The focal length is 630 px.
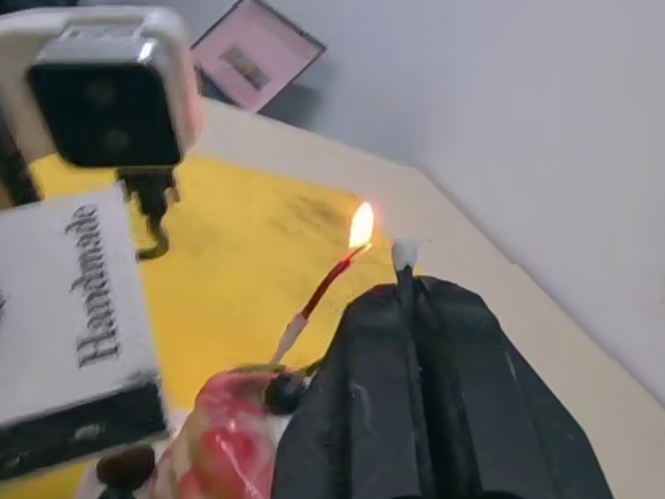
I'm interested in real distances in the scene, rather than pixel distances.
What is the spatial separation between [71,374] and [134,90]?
9.1cm

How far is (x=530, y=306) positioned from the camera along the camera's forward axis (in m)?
0.686

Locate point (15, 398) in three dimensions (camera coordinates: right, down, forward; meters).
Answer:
(-0.062, 0.029, 0.125)

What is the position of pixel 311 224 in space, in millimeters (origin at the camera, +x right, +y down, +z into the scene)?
(-17, -22, 542)

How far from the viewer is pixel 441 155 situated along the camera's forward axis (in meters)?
0.932

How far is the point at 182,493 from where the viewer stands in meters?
0.198

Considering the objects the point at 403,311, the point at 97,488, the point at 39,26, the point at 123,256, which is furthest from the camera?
the point at 97,488

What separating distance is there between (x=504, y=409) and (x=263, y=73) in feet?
3.796

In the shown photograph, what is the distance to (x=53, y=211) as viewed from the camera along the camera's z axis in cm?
16.1

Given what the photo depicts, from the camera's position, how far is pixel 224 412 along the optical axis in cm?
20.3

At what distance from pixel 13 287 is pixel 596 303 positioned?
687mm

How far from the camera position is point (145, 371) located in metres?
0.131

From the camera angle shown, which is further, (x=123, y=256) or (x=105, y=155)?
(x=105, y=155)

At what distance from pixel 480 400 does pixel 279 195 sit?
1.661ft

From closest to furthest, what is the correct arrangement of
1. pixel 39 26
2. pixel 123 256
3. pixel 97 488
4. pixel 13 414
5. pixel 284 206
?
pixel 13 414 → pixel 123 256 → pixel 39 26 → pixel 97 488 → pixel 284 206

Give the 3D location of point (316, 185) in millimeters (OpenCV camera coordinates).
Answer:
(-15, -64, 628)

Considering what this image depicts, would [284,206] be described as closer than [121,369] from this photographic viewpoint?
No

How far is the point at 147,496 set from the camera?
219 millimetres

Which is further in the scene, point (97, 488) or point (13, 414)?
point (97, 488)

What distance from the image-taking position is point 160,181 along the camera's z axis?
8.73 inches

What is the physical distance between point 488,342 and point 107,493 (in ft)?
0.609

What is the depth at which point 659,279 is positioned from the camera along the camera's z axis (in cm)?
66.5

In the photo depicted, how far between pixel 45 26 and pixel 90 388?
11.6 cm
